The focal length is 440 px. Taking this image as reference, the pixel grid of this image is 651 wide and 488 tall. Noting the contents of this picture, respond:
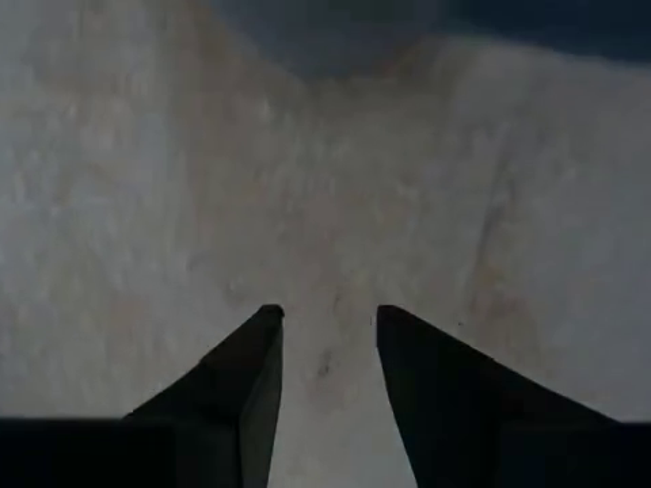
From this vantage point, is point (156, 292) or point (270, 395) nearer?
point (270, 395)

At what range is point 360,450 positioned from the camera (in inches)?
5.87

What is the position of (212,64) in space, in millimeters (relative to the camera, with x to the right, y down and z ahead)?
(-35, -56, 134)

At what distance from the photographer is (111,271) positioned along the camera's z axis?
0.471 ft

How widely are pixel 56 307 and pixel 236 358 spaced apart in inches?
4.22

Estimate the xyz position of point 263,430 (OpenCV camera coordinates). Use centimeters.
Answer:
(-1.1, 3.2, 7.4)

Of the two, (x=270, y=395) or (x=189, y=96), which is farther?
(x=189, y=96)

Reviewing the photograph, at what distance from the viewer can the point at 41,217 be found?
0.465ft

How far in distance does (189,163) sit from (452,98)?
83 millimetres

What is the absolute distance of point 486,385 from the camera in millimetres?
68

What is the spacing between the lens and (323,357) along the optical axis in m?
0.145

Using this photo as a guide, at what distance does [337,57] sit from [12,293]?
13.6 cm

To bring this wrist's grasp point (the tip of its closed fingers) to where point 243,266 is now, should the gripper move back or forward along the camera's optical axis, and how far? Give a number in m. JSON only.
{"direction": "forward", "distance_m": 0.032}

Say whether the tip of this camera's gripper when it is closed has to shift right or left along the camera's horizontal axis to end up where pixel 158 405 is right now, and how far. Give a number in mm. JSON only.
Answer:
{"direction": "left", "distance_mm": 23}

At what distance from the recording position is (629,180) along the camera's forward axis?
0.135 m

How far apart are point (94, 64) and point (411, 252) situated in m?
0.117

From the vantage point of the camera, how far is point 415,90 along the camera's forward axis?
133 millimetres

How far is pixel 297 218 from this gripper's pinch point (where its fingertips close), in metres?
0.042

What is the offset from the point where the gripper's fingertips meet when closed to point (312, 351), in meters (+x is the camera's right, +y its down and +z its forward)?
(-0.005, 0.015, 0.035)

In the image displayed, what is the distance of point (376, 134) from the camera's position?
0.135 meters

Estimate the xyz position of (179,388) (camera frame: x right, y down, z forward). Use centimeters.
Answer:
(-2.1, 2.1, 6.2)

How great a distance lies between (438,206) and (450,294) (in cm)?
2.8

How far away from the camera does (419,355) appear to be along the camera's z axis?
81 millimetres

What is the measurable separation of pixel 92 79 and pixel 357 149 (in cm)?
8.8
